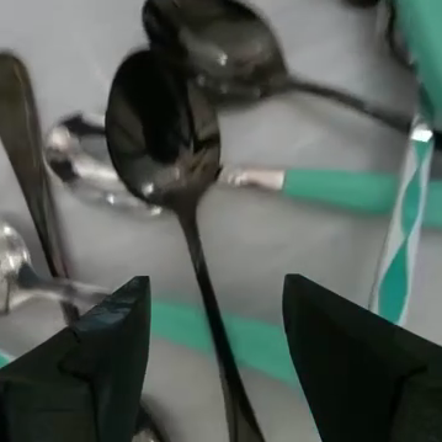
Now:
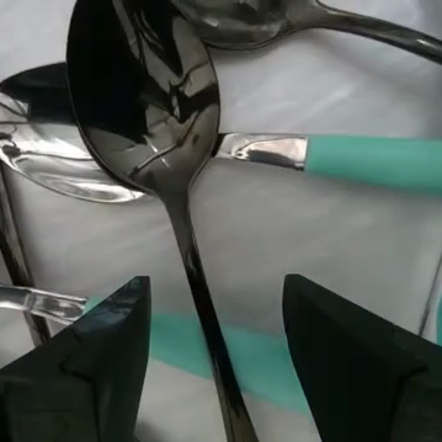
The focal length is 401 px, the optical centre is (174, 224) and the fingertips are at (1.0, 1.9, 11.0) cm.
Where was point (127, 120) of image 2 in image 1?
[151, 153]
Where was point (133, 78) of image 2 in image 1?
[159, 121]
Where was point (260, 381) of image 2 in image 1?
[255, 355]
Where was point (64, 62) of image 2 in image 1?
[105, 108]
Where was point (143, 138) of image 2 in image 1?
[163, 167]
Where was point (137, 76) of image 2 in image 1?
[161, 120]
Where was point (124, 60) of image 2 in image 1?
[153, 110]
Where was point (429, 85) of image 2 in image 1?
[369, 135]
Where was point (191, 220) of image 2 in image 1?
[198, 230]
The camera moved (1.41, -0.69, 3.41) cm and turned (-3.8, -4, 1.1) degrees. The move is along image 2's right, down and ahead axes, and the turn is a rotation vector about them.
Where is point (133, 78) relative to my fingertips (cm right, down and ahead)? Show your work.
In image 1: (159, 121)
Lens distortion: small
Without the rotation = (159, 121) rotated by (3.8, 4, -1.1) degrees = (185, 92)
Parallax in x = 185 − 133 = 52 px
Pixels from centre = 185 − 174 = 11 px
Depth = (focal length × move right − pixels from centre × move ahead) / parallax = (401 × 1.41 − 11 × 3.41) / 52 = (565.41 − 37.51) / 52 = 527.9 / 52 = 10.2 cm
Right of the camera = (x − centre x) × depth / focal length = (133 − 174) × 10.2 / 401 = -1.0 cm
Down from the camera = (y − centre y) × depth / focal length = (78 − 224) × 10.2 / 401 = -3.7 cm
Offset = (right, down, depth) − fingertips = (-1.0, -3.7, 10.2) − (1.0, 1.9, 11.0) = (-2.0, -5.6, -0.8) cm
Would closing now pinch that exact spot? no
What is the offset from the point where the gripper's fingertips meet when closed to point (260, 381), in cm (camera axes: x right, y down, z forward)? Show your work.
In image 1: (255, 355)
Lens distortion: small
Without the rotation = (255, 355) rotated by (3.8, 4, -1.1) degrees = (285, 326)
Parallax in y = 326 − 381 = -55 px
Pixels from centre = 326 − 224 = 102 px
Depth = (focal length × move down − pixels from centre × move ahead) / parallax = (401 × (-0.69) − 102 × 3.41) / (-55) = (-276.69 − 347.82) / (-55) = -624.51 / (-55) = 11.4 cm
Right of the camera = (x − centre x) × depth / focal length = (260 − 174) × 11.4 / 401 = 2.4 cm
Down from the camera = (y − centre y) × depth / focal length = (381 − 224) × 11.4 / 401 = 4.5 cm
Offset = (right, down, depth) − fingertips = (2.4, 4.5, 11.4) − (1.0, 1.9, 11.0) = (1.4, 2.6, 0.4) cm
Would closing now pinch that exact spot? no
